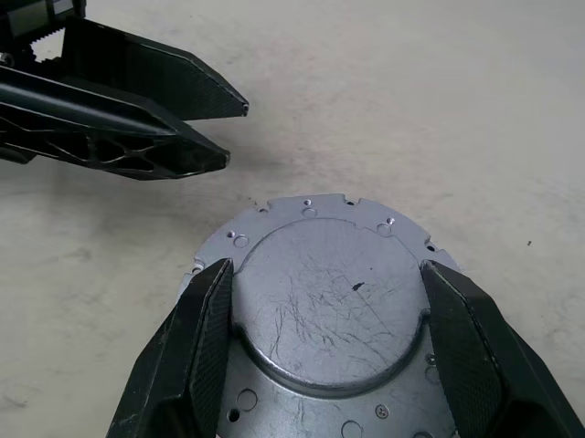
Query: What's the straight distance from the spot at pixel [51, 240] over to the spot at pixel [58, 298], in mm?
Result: 26 mm
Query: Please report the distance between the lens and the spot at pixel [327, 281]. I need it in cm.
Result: 10.1 cm
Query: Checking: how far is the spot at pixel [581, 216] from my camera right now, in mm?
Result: 157 mm
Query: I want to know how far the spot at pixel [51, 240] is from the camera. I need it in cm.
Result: 13.6 cm
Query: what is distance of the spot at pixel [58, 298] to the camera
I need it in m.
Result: 0.123 m
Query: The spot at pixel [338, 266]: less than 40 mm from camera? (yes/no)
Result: no
